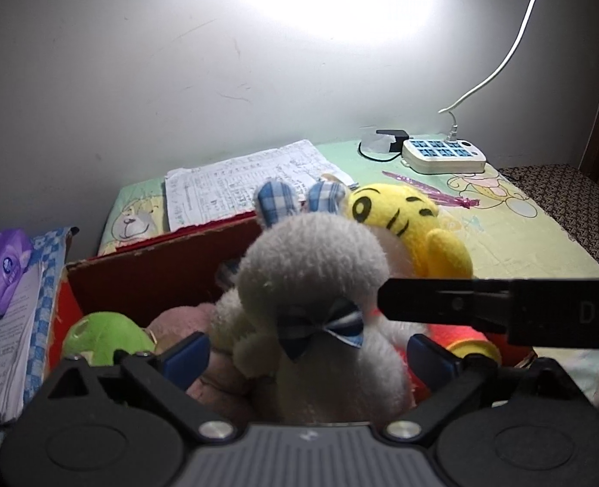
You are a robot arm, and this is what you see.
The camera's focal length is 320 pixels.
**So how far away from us is the white power strip @ <442, 155> in this picture?
[A] 12.9in
[B] 7.7in
[C] 36.2in
[D] 21.6in**
D

**Please estimate how far the green plush @ <103, 334> lies from point <51, 332>.
[A] 2.0in
[B] 0.5in
[C] 1.3in
[D] 0.8in**
A

**How far back from the lens is the white plush bunny @ <315, 273>?
[A] 3.4in
[B] 13.6in
[C] 8.5in
[D] 5.4in**
D

**How far is the pink plush @ <180, 320> located from the red cardboard box @ <163, 269>?
[A] 1.0in
[B] 0.6in
[C] 0.3in
[D] 1.8in**
D

**Compare the depth of the pink ribbon @ <434, 191> and the pink plush @ <180, 320>; which is closer to the camera?
[A] the pink ribbon
[B] the pink plush**
B

**Let me know the depth of the red cardboard box @ <163, 269>.
[A] 39.4in
[B] 9.3in
[C] 15.0in
[D] 24.3in**
B

